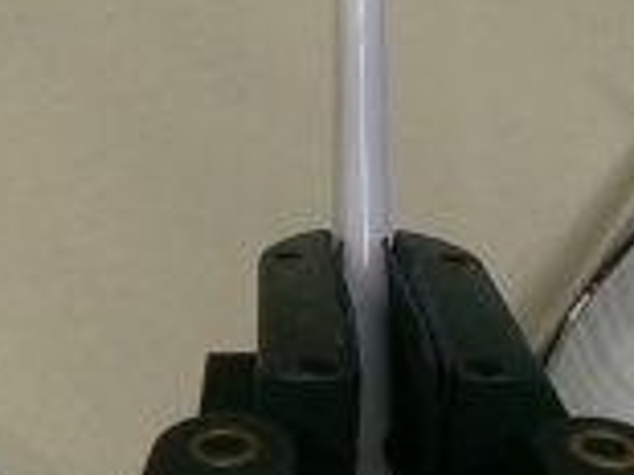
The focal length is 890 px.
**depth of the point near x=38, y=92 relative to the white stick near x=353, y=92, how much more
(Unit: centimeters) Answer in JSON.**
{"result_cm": 14.8}

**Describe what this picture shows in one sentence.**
A black robotic gripper holds a thin, whitish rod between its two jaws above a plain beige surface, with part of a pale, curved-edged object visible at the right.

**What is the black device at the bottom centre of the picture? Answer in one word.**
Gripper

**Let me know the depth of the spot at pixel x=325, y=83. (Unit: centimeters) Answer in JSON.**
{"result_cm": 28.8}

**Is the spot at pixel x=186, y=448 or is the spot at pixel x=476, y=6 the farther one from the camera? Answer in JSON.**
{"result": "spot at pixel x=476, y=6"}

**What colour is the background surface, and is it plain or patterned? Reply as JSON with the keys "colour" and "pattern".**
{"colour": "beige", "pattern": "plain"}

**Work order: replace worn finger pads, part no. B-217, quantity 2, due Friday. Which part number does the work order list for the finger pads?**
B-217

